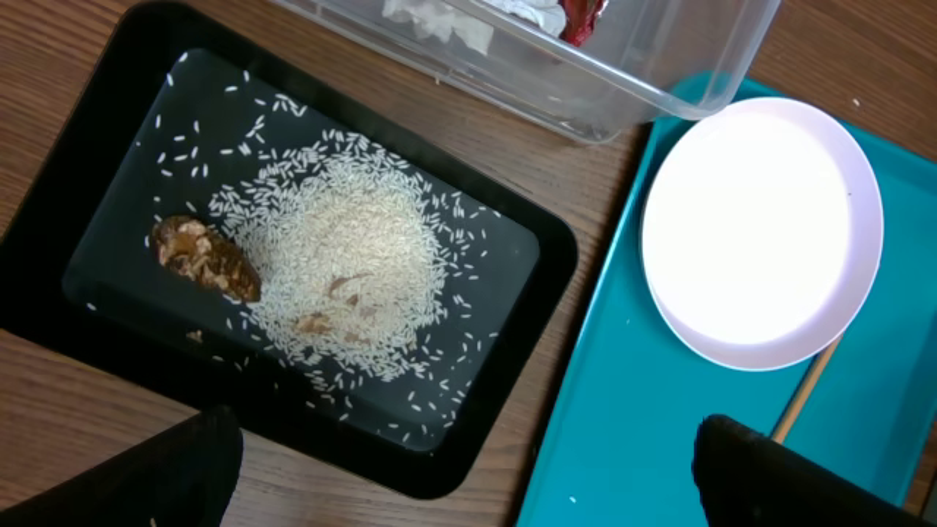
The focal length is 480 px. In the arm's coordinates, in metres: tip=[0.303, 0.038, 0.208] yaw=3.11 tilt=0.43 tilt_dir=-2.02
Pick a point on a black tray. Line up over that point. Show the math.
Black tray: at (76, 258)
Going straight down, the gripper lands at: (408, 296)
Error right in the picture ≈ -0.188 m
Error up in the picture ≈ 0.023 m
Picture right, in the arm's axes = (cos(yaw), sin(yaw)) = (cos(3.11), sin(3.11)) = (-1.000, 0.032)
Picture up, in the arm's axes = (-sin(yaw), cos(yaw)) = (-0.032, -1.000)
Move = error right × picture right + error up × picture up = -0.188 × (-1.000, 0.032) + 0.023 × (-0.032, -1.000) = (0.187, -0.029) m
Goal = tip + move = (0.303, 0.038) + (0.187, -0.029) = (0.490, 0.009) m
Distance to move = √(0.187² + (-0.029)²) = 0.189 m
Lined up before the move (within 0.02 m)? 0.189 ≥ 0.02, so no
